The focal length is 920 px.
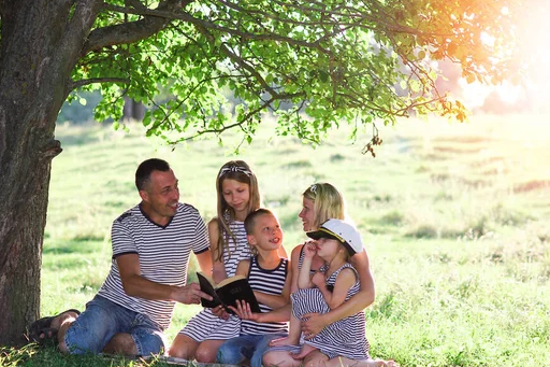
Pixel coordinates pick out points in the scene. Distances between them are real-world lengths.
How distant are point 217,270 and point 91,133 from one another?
31.5 meters

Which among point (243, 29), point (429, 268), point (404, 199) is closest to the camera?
point (243, 29)

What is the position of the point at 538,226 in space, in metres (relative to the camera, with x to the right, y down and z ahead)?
(5.01, 0.82, 17.65)

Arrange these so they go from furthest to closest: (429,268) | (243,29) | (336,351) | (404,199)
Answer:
(404,199) → (429,268) → (243,29) → (336,351)

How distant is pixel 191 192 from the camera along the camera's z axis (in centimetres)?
2326

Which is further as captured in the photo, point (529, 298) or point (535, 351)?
point (529, 298)

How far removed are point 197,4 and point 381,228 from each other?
967cm

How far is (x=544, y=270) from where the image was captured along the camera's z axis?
13.5 meters

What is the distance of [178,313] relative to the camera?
37.5 feet

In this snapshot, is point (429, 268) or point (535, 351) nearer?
point (535, 351)

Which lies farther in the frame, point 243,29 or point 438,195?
point 438,195

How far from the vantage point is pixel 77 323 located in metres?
7.67

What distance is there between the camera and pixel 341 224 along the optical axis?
23.6 feet

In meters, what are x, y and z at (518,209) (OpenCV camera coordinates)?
(5.35, 0.57, 20.41)

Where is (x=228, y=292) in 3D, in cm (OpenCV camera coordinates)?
(-38, 87, 741)

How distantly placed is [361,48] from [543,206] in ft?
41.6

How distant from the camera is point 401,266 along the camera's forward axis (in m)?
13.0

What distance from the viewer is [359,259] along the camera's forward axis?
23.8 ft

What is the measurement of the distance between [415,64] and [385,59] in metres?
0.72

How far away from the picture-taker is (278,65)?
9.23 m

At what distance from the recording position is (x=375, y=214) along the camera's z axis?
20321 mm

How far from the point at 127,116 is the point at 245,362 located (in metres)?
39.1

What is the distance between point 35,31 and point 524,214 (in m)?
14.5
